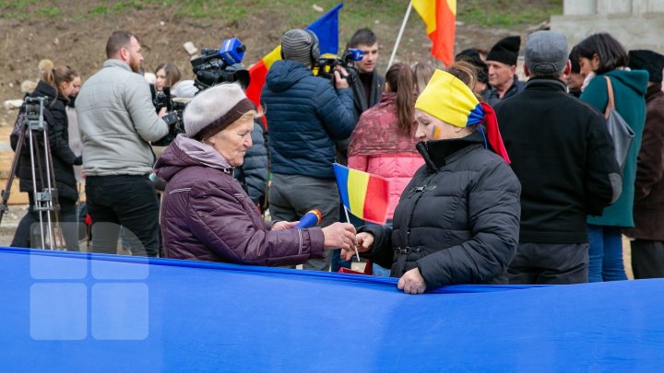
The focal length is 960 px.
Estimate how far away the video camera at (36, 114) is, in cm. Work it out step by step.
Edges: (34, 97), (36, 131)
Physical span ≈ 26.3 cm
Span in pixels = √((36 - 34)² + (131 - 97)²) = 34 px
Depth = focal length × physical span / span in pixels = 960 × 26.3 / 34 = 742.6 cm
